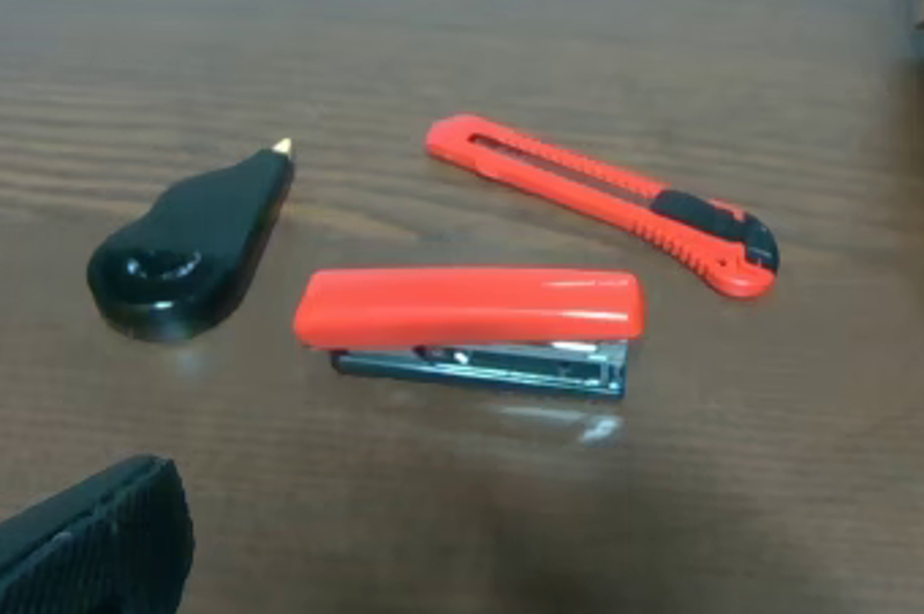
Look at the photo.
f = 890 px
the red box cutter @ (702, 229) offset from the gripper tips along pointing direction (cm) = 21.2
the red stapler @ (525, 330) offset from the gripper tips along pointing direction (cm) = 14.2
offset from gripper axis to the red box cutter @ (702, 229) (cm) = 4.0 to the right, 7.8 down
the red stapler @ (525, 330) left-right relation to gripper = left
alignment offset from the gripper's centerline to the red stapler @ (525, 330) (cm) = 1.9 to the left, 7.3 down
